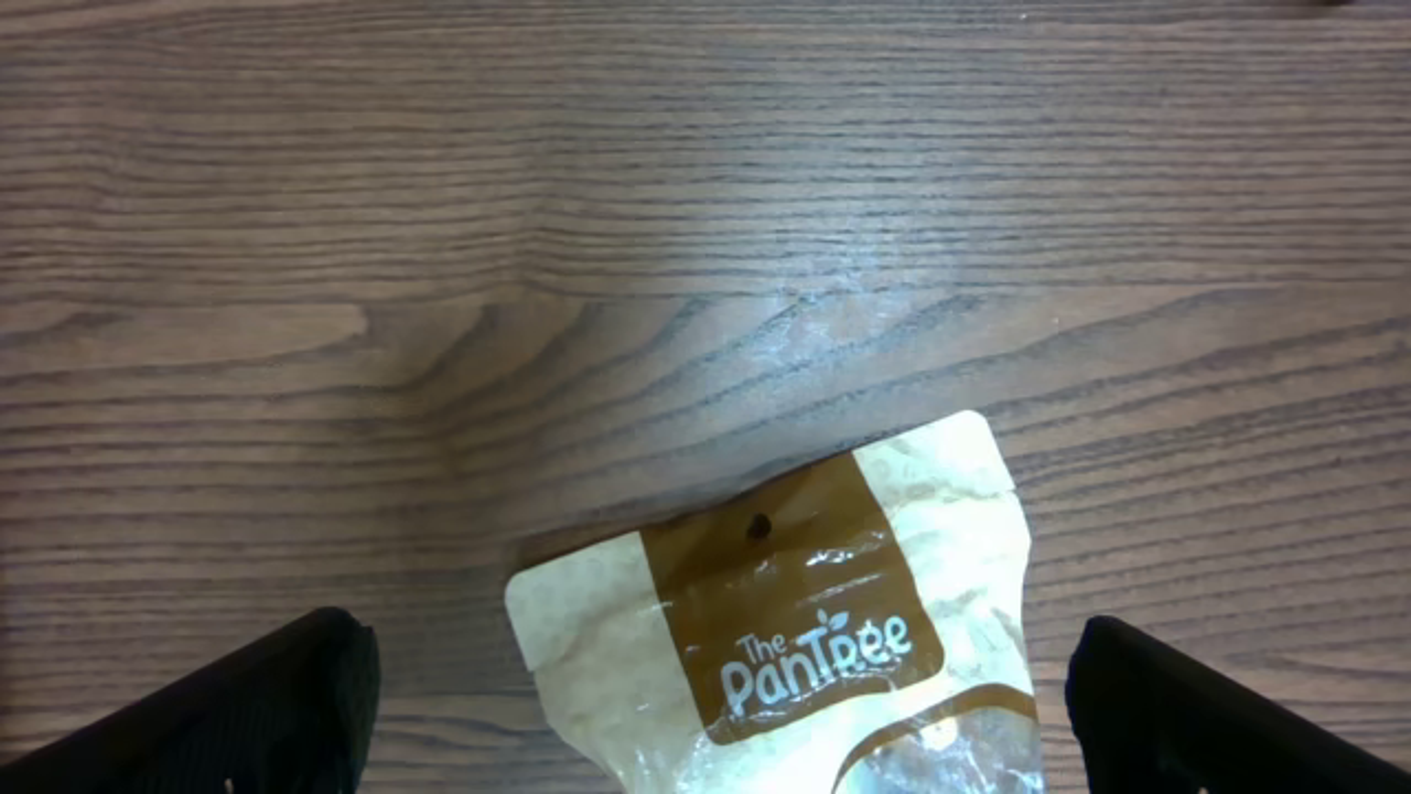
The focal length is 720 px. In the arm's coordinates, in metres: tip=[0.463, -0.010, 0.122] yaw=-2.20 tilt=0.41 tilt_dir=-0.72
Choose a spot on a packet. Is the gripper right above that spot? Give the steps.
Packet: pixel (772, 647)
Spot straight below the gripper: (687, 490)
Offset right in the image ~ 0.024 m
Offset up in the image ~ -0.040 m
Image right, in the arm's axes = (cos(yaw), sin(yaw)) = (cos(-2.20), sin(-2.20)) = (-0.589, -0.808)
Image up, in the arm's axes = (-sin(yaw), cos(yaw)) = (0.808, -0.589)
Move = offset right * image right + offset up * image up = 0.024 * (-0.589, -0.808) + (-0.040) * (0.808, -0.589) = (-0.046, 0.004) m
Goal = tip + move = (0.463, -0.010) + (-0.046, 0.004) = (0.417, -0.006) m
Distance to move = sqrt((-0.046)**2 + 0.004**2) = 0.046 m
Lined up (within 0.02 m)? 0.046 >= 0.02, so no
